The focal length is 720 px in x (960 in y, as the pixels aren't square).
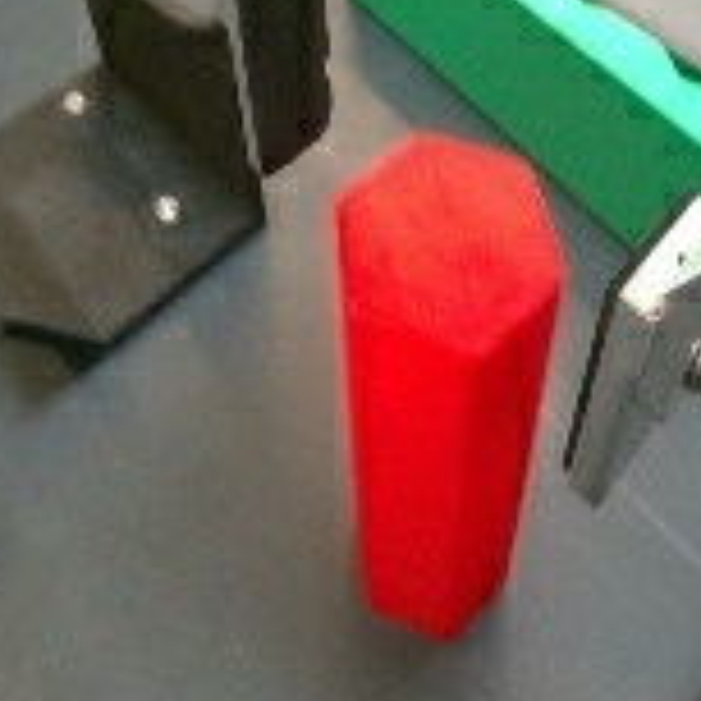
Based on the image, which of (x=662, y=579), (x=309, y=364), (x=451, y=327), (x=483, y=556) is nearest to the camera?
(x=451, y=327)

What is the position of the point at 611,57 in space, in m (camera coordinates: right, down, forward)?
(0.097, -0.081, 0.264)

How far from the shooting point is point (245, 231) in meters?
0.296

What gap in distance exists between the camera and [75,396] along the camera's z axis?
26.6 cm

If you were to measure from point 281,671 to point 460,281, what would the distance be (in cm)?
11.4

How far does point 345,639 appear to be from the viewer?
21.3 centimetres

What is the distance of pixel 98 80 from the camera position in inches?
13.73

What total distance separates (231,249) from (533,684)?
17.3 centimetres

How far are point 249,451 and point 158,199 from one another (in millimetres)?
96

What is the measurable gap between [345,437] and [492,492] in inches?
3.34

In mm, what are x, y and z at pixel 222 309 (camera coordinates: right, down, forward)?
(-49, -12, 282)

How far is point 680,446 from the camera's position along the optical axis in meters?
0.238

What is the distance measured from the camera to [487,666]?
0.206m

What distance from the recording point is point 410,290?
0.143 metres

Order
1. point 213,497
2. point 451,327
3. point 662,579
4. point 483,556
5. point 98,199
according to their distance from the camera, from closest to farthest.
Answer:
point 451,327, point 483,556, point 662,579, point 213,497, point 98,199

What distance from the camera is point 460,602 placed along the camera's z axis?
198mm

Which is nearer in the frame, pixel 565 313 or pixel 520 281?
pixel 520 281

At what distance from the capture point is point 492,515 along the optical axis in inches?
7.10

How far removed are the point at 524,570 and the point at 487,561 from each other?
0.031 meters

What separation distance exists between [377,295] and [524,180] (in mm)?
41

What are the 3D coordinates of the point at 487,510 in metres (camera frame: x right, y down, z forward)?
(0.035, 0.030, 0.176)

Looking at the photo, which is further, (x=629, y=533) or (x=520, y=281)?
(x=629, y=533)

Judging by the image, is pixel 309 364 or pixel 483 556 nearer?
pixel 483 556
